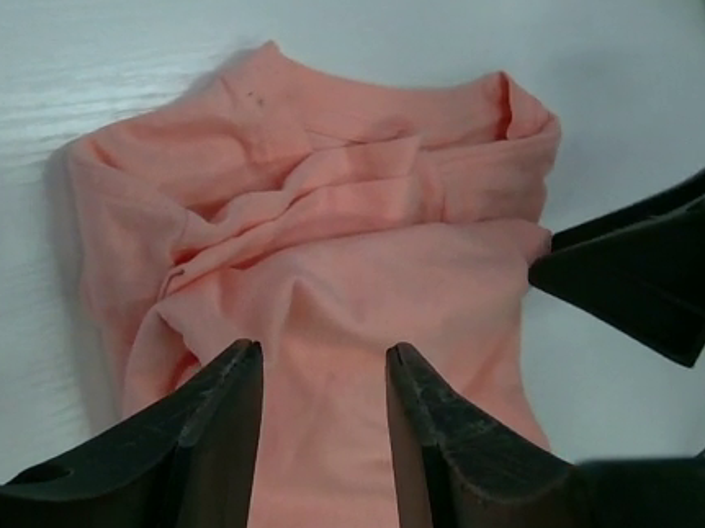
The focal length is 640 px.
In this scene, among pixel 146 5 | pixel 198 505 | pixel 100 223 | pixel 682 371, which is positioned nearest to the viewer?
pixel 198 505

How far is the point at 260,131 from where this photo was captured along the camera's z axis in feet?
0.834

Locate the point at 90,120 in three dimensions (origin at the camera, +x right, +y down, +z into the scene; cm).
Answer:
(-9.3, -5.1, 22.6)

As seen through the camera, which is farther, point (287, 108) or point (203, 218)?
point (287, 108)

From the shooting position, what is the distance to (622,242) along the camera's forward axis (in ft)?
0.900

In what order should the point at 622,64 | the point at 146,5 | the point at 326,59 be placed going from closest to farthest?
1. the point at 146,5
2. the point at 326,59
3. the point at 622,64

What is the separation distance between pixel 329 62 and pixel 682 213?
163 millimetres

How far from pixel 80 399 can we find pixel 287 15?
177 millimetres

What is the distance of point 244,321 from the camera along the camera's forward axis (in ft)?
0.742

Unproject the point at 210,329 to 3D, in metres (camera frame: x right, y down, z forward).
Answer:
(-0.049, 0.022, 0.219)

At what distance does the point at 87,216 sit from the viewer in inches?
8.49

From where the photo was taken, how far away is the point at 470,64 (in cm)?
35.0

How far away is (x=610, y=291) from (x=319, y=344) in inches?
5.16

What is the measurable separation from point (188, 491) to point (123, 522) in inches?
0.93

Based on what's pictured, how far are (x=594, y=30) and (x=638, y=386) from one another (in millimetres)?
269

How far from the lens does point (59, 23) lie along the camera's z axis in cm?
21.8

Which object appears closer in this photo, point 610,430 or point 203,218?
point 203,218

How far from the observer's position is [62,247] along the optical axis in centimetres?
22.3

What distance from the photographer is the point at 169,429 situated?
3.56 inches

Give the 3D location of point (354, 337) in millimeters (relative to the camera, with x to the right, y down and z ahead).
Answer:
(1, 30, 257)

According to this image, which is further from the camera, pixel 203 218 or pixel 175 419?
pixel 203 218

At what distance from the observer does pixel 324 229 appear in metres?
0.266

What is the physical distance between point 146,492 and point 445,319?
0.219 metres
